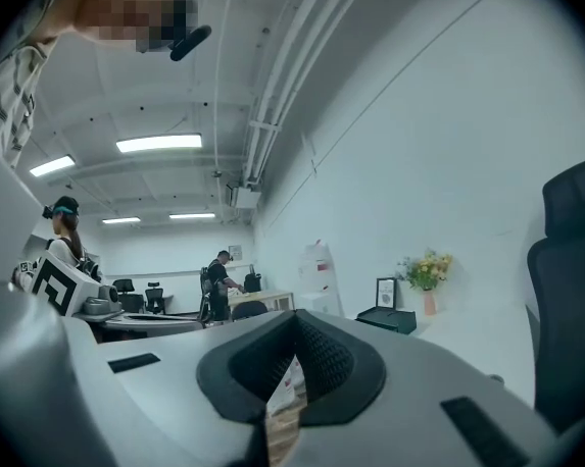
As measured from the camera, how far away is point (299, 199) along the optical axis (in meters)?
2.041

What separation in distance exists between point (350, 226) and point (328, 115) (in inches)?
45.92

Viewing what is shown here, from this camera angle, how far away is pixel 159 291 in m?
3.444

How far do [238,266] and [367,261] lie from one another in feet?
15.349

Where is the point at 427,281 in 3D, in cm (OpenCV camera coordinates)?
(61.1, 22.2, 55.0)

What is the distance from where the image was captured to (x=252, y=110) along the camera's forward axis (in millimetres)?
1760

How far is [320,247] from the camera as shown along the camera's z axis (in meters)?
1.510

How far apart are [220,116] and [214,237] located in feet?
12.516

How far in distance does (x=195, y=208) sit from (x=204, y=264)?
1.826 m

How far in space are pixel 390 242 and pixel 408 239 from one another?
13.0cm

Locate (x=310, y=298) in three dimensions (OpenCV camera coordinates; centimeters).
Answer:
(16.3, 57.9, 130.9)

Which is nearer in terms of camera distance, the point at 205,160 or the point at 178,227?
the point at 205,160

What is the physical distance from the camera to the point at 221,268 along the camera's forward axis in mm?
2476

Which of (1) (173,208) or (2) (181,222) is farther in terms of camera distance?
(2) (181,222)

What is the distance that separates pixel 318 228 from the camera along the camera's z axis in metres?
1.676

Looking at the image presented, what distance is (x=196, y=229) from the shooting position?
4739 mm

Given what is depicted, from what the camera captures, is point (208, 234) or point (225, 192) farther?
point (208, 234)

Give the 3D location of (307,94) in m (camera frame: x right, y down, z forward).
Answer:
(0.199, -1.853, 1.625)

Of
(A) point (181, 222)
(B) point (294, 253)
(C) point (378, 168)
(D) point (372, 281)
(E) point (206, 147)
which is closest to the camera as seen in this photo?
(C) point (378, 168)

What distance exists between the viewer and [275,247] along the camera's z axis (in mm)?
3138

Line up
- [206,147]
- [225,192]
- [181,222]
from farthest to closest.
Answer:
[181,222]
[225,192]
[206,147]

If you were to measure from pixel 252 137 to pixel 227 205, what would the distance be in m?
2.853

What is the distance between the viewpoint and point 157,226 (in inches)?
166.97
